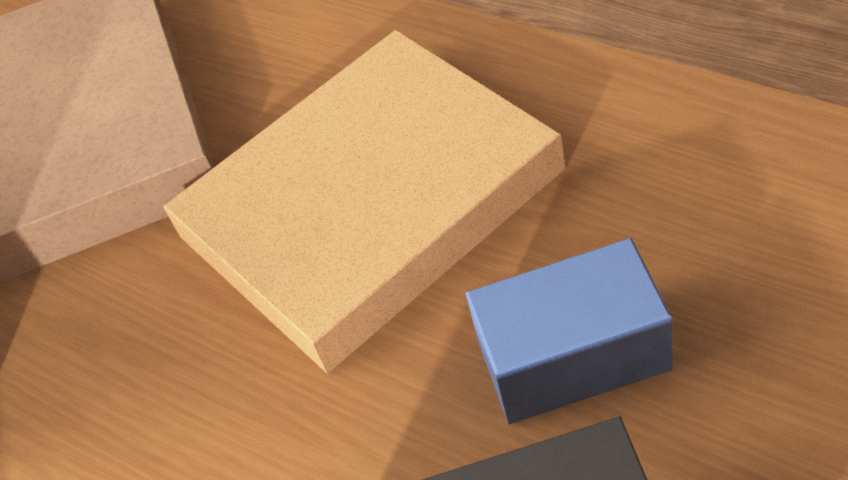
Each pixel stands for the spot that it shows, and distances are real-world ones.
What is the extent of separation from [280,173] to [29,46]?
0.698 feet

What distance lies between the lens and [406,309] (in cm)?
59.4

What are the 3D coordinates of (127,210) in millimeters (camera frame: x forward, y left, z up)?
(648, 166, 16)

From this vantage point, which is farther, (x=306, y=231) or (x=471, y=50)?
(x=471, y=50)

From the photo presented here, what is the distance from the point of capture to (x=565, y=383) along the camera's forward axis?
528 millimetres

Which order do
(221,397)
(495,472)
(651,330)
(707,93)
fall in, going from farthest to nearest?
1. (707,93)
2. (221,397)
3. (651,330)
4. (495,472)

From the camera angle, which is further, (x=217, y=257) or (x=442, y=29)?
(x=442, y=29)

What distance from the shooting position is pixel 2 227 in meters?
0.63

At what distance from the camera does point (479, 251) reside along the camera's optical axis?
0.61m

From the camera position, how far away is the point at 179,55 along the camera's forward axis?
74.8 cm

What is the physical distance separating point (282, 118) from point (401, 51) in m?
0.08

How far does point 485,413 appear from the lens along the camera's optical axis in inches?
21.63

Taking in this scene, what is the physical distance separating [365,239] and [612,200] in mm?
133

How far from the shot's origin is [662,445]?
52.3 centimetres

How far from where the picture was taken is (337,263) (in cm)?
58.3

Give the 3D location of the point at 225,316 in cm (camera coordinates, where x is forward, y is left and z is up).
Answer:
(61.3, 10.5, -4.0)

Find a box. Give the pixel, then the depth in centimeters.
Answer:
(365, 195), 60.7 centimeters

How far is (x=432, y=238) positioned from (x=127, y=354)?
0.569 feet
